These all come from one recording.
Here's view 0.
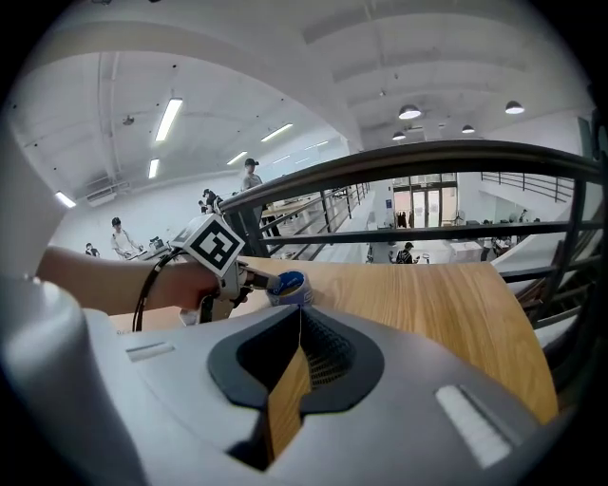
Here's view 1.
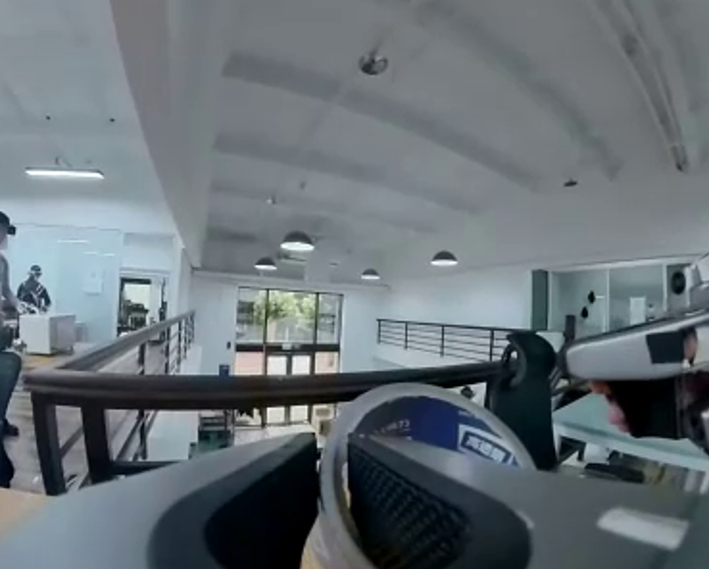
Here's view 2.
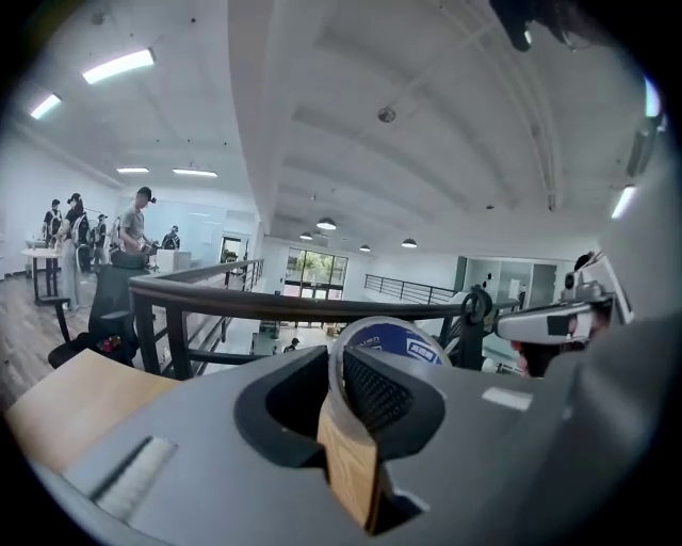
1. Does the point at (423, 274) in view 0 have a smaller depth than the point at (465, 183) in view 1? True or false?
true
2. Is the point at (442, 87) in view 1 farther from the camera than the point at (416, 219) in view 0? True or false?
false
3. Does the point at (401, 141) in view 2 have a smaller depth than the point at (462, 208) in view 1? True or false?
true
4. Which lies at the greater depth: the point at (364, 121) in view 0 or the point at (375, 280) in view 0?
point at (364, 121) in view 0
